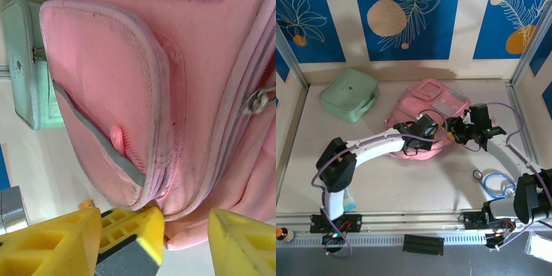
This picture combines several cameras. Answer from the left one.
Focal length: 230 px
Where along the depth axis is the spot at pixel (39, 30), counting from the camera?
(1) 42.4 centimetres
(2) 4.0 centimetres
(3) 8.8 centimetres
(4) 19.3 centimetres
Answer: 1
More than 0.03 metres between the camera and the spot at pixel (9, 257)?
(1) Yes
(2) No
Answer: 1
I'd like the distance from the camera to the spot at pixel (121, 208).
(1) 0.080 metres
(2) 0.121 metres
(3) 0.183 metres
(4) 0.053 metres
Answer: 3
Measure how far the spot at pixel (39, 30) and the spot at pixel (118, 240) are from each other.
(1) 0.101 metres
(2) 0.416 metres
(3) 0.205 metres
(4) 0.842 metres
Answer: 2
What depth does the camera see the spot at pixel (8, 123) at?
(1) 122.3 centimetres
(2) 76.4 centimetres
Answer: 2
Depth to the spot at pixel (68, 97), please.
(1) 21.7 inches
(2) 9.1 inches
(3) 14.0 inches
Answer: 2
